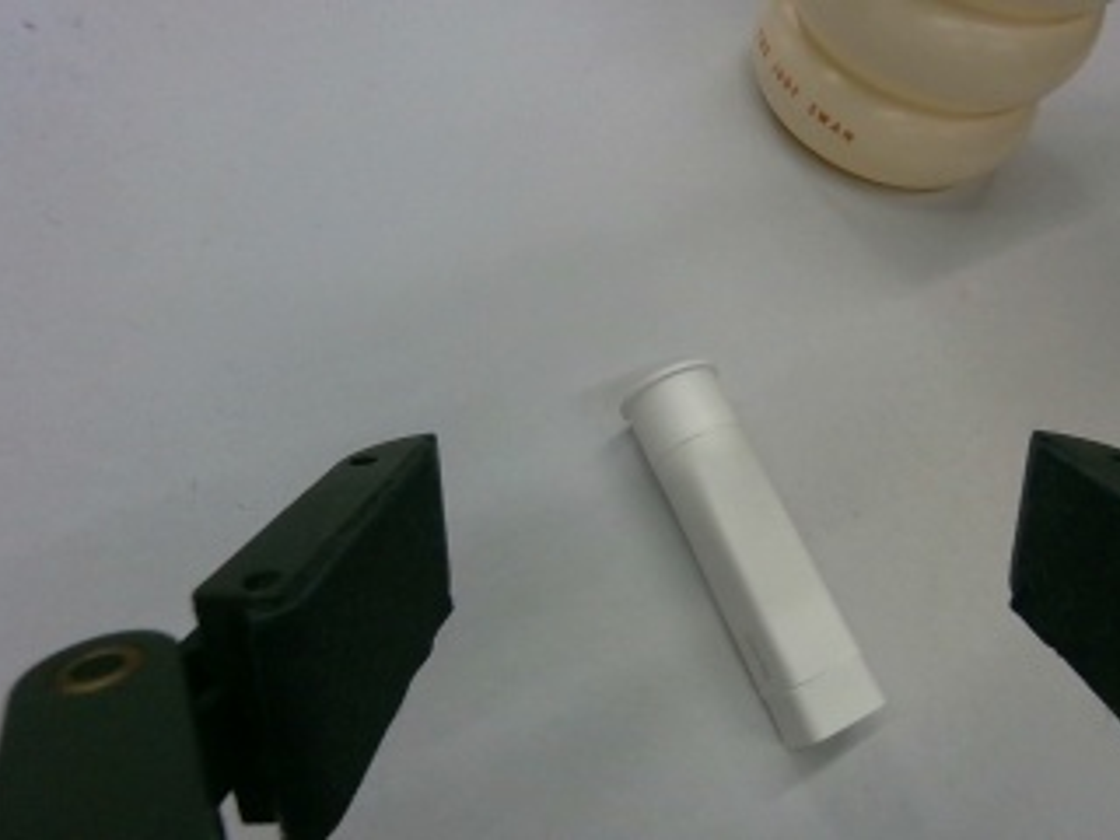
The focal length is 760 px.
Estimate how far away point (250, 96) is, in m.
0.228
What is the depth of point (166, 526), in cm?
16.5
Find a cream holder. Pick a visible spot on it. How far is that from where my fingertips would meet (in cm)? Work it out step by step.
Where the fingertips would meet: pixel (740, 463), depth ~ 11.2 cm
Cream holder: pixel (908, 110), depth ~ 23.2 cm
Forward = object depth - fingertip depth = 23.2 - 11.2 = 12.0 cm
Right of the fingertips ~ 6.3 cm
Down from the fingertips ~ -10.1 cm
Total distance = sqrt(forward**2 + right**2 + down**2) = sqrt(12.0**2 + 6.3**2 + (-10.1)**2) = 16.9 cm
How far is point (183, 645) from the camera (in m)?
0.066
